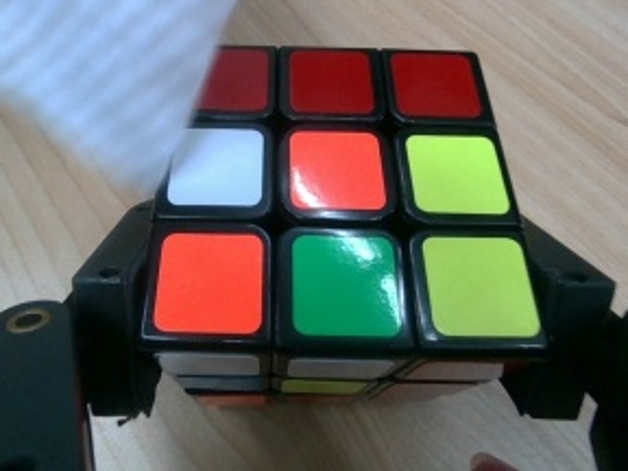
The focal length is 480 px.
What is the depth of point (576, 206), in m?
0.146
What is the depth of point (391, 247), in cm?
6.1
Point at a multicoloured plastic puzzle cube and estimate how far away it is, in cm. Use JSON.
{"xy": [339, 278], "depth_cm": 5.9}
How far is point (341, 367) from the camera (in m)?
0.060
